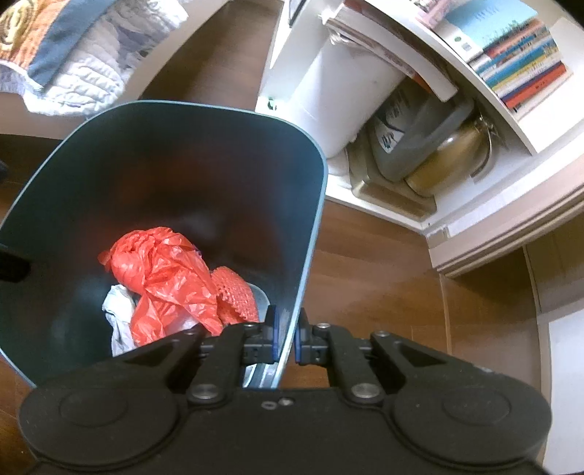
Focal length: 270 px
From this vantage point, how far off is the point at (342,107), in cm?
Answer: 47.5 centimetres.
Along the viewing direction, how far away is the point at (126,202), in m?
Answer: 0.205 metres.
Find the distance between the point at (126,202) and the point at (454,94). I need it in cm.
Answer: 53.6 centimetres.
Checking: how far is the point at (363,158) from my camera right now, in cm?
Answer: 57.7 centimetres.
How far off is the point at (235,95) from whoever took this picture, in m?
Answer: 0.606 metres.
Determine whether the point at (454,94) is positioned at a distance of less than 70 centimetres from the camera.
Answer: Yes.
